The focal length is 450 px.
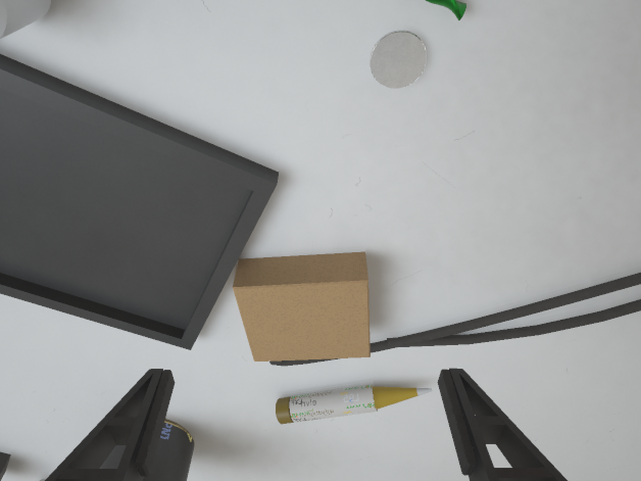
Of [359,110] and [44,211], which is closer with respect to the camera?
[359,110]

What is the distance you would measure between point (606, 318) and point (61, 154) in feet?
0.96

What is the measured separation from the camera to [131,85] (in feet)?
0.58

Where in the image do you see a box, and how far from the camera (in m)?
(304,306), 0.228 m

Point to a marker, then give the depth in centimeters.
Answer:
(341, 402), 30.1 centimeters

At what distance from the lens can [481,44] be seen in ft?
0.55

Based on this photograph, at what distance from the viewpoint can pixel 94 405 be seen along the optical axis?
0.33m

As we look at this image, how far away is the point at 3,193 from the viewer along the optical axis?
20.8 centimetres

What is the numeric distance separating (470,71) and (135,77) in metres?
0.13

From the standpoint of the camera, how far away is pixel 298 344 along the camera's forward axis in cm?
24.7

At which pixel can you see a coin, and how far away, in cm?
(398,59), 16.9 cm

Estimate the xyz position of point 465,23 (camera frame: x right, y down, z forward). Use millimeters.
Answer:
(53, -79, 163)

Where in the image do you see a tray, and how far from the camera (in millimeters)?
(88, 200), 210 millimeters

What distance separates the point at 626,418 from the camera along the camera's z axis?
335mm

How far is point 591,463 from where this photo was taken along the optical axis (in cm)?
38.0

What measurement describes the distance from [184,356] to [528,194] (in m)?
0.23

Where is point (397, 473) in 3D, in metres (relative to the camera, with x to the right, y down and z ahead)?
(0.067, 0.205, 0.398)

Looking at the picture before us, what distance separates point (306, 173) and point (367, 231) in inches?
1.78

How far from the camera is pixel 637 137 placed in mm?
192
